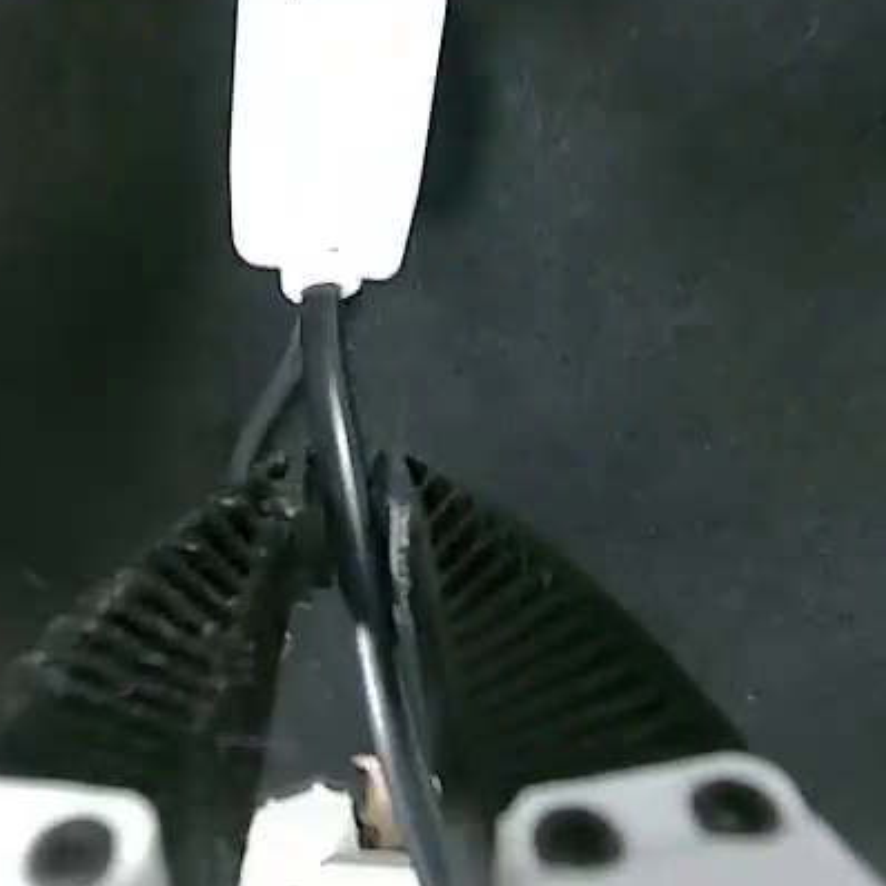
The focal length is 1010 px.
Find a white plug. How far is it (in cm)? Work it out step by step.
Pixel: (335, 25)
Endpoints: (232, 109), (426, 131)
Size in pixels = √((426 − 232)² + (131 − 109)²) = 195 px
Real size ≈ 2.9 cm
Depth = focal length × real size ÷ size in pixels = 1010 × 2.9 ÷ 195 = 15.0 cm
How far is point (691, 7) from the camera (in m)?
0.16
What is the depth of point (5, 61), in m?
0.17
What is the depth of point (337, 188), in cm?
15.5
